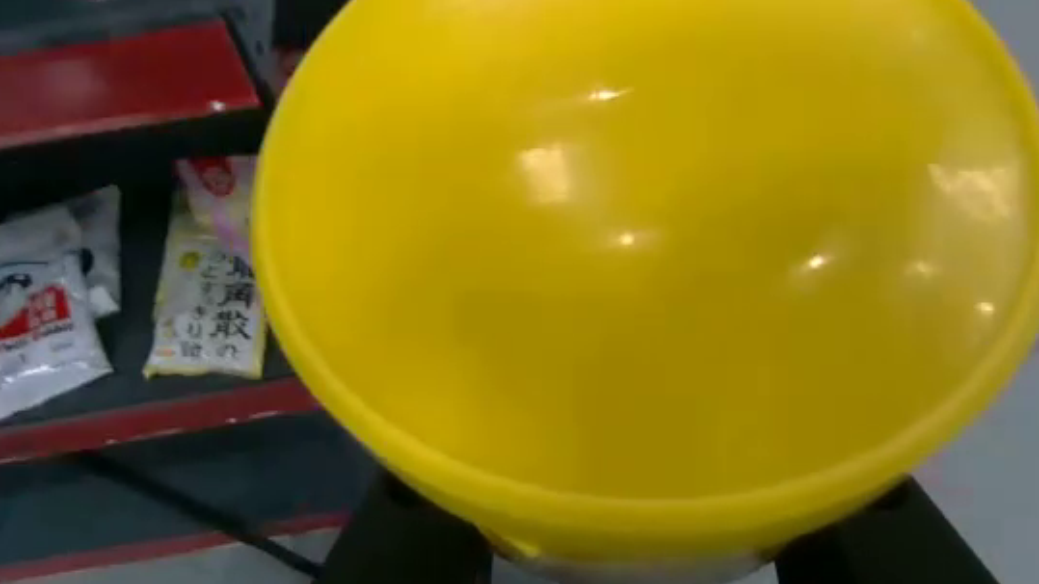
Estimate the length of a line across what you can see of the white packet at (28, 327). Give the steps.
Real size ≈ 16.2 cm
Edge pixels: (9, 264), (50, 398)
Size in pixels = √((50 − 9)² + (398 − 264)²) = 140 px
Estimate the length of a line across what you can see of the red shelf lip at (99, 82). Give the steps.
Real size ≈ 4.2 cm
Edge pixels: (93, 43), (108, 129)
Size in pixels = √((108 − 93)² + (129 − 43)²) = 87 px
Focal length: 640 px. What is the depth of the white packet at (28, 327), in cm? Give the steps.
Distance = focal length × real size / size in pixels = 640 × 16.2 / 140 = 74.1 cm
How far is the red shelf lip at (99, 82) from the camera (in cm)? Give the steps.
Distance = focal length × real size / size in pixels = 640 × 4.2 / 87 = 30.9 cm
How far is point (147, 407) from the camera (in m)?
0.692
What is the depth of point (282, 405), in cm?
70.3
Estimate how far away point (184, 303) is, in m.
0.700
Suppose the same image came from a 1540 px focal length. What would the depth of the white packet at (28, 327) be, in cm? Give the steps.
Distance = focal length × real size / size in pixels = 1540 × 16.2 / 140 = 178.2 cm
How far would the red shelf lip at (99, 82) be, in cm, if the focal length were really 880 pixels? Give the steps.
Distance = focal length × real size / size in pixels = 880 × 4.2 / 87 = 42.5 cm
